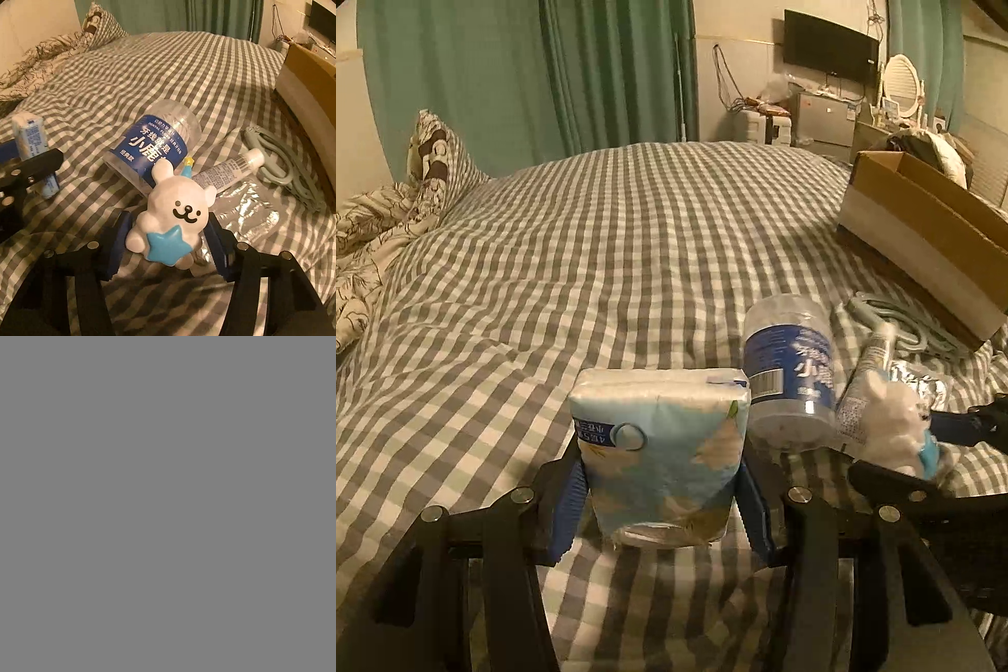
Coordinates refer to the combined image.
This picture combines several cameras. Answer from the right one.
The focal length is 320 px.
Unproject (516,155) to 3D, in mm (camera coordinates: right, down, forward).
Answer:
(-659, -787, 1089)

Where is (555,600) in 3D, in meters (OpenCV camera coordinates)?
(-0.043, 0.100, 0.083)

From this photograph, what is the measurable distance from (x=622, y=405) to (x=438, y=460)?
92 millimetres

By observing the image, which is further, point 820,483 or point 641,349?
point 641,349

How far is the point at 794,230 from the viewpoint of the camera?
1.077 feet

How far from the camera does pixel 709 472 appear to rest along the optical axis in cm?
9.2

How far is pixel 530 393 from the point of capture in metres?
0.17

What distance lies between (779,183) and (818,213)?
0.297 feet

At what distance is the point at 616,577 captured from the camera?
10.7 centimetres

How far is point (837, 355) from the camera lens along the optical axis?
214 millimetres

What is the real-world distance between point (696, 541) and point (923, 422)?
12.5 centimetres

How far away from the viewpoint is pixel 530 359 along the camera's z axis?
0.21 metres

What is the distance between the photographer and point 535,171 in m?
0.52

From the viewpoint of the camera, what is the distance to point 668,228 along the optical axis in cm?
33.5

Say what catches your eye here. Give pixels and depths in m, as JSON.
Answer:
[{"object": "checked bed", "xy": [594, 248], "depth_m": 0.317}, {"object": "tissue pack", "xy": [661, 449], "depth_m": 0.089}]

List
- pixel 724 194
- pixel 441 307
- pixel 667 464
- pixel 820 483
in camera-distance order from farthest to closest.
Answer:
pixel 724 194
pixel 441 307
pixel 820 483
pixel 667 464

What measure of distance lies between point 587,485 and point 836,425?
13.2cm

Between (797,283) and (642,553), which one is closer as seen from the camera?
(642,553)
